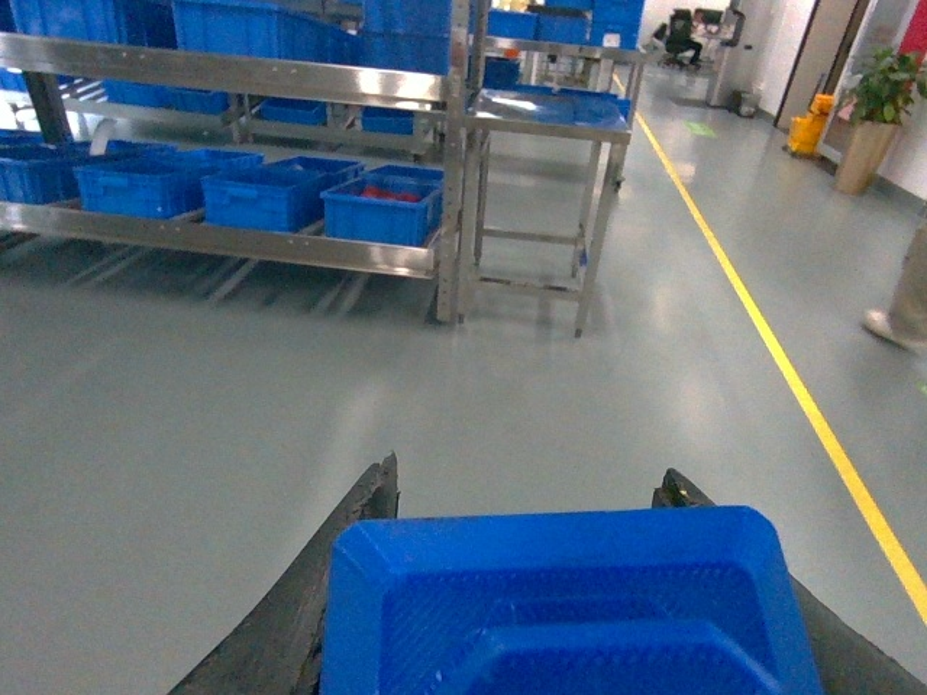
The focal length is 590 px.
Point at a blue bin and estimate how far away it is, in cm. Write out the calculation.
Location: (668, 601)
Opposite edges: (329, 601), (795, 601)
Apparent size = 795 - 329 = 466 px
Physical size ~ 4.9 cm
Depth = focal length * physical size / apparent size = 590 * 4.9 / 466 = 6.2 cm
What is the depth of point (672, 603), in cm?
6.1
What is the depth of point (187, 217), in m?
2.054
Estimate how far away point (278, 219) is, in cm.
202.8
